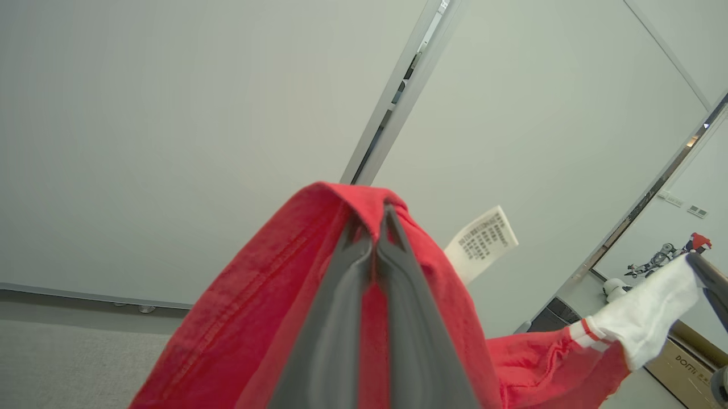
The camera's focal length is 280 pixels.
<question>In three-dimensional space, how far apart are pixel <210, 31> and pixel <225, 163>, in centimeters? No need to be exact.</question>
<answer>25 cm</answer>
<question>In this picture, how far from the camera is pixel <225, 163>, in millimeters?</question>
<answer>589 mm</answer>
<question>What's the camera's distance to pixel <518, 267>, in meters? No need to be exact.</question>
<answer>1.05 m</answer>
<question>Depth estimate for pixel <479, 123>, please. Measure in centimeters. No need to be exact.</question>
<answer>71 cm</answer>
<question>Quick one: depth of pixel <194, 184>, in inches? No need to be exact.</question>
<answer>23 in</answer>
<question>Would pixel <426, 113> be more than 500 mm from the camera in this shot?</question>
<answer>yes</answer>
